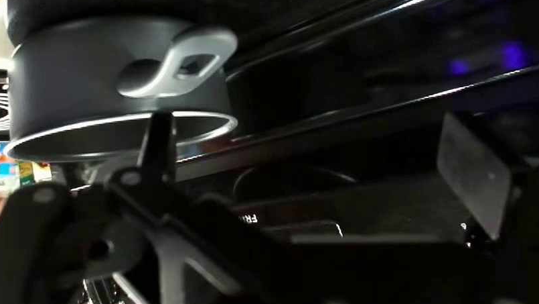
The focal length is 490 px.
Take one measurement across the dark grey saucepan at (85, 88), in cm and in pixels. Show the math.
Physical span ≈ 16.6 cm
Edges: (8, 91), (225, 85)
Span in pixels = √((225 − 8)² + (91 − 85)²) = 217 px
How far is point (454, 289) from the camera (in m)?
0.08
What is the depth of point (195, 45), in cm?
21.1
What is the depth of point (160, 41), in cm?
36.6
